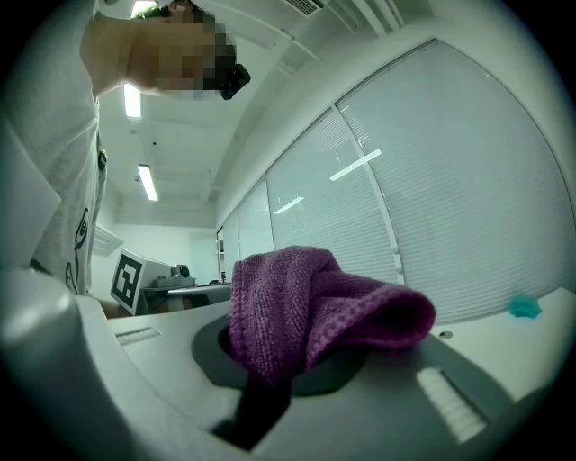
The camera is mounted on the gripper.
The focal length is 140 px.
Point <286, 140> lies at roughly 136 centimeters from the camera.
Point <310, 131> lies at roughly 111 centimeters from the camera.
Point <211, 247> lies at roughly 400 centimeters from the camera.
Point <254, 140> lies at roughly 202 centimeters from the camera.
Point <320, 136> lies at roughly 103 centimeters from the camera.
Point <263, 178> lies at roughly 177 centimeters from the camera.
